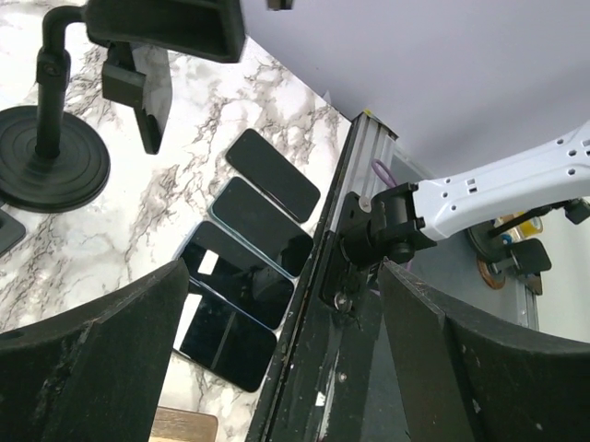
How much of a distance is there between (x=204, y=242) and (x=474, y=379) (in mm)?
371

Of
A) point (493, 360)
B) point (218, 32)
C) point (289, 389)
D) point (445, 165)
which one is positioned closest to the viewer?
point (493, 360)

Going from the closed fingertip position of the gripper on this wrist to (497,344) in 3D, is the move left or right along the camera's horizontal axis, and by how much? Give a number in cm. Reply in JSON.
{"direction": "right", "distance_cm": 4.3}

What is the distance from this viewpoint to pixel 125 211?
385 mm

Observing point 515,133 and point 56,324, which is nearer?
point 56,324

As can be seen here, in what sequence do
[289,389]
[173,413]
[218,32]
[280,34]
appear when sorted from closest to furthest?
[218,32] < [173,413] < [289,389] < [280,34]

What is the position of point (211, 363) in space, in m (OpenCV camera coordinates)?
(-0.089, 0.143, 0.373)

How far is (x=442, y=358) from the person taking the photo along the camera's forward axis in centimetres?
8.5

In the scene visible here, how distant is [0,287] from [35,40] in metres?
0.28

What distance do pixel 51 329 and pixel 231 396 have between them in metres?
0.34

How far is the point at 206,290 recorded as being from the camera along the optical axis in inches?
15.63

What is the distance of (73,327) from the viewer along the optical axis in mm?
81

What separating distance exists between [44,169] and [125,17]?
246mm

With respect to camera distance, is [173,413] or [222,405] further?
[222,405]

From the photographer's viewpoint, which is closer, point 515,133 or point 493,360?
point 493,360

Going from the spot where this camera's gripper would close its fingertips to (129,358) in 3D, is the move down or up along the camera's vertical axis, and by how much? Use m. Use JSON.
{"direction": "down", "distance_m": 0.018}

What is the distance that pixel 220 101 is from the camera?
514 mm

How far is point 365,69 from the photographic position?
2.111ft

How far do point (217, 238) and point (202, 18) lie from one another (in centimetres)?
29.3

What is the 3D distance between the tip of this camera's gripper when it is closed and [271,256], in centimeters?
31.3

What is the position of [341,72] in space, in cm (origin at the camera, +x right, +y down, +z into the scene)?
(8.1, -28.1, 65.9)

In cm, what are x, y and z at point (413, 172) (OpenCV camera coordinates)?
(23.6, -10.7, 73.3)

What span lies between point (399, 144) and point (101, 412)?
73.6 cm

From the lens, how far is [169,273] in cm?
13.1

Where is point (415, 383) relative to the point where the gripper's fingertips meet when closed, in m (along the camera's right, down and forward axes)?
(0.041, 0.028, -0.044)

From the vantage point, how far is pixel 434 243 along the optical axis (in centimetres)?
43.2

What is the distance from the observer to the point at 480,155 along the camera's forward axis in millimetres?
722
